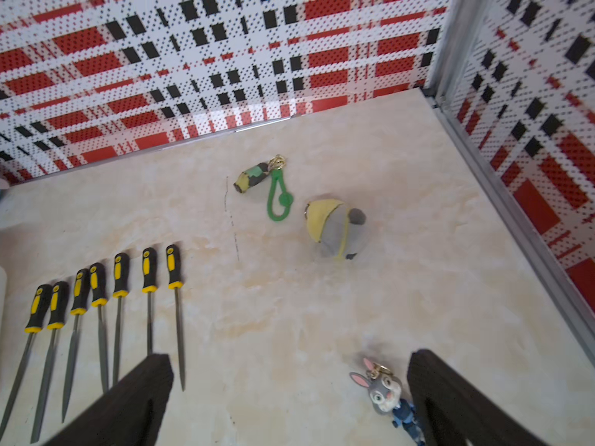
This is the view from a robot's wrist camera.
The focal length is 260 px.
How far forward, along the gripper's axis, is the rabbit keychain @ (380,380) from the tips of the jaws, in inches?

Approx. 4 inches.

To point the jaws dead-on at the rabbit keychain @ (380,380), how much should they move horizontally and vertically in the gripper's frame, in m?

Right: 0.09 meters, down: 0.15 meters.

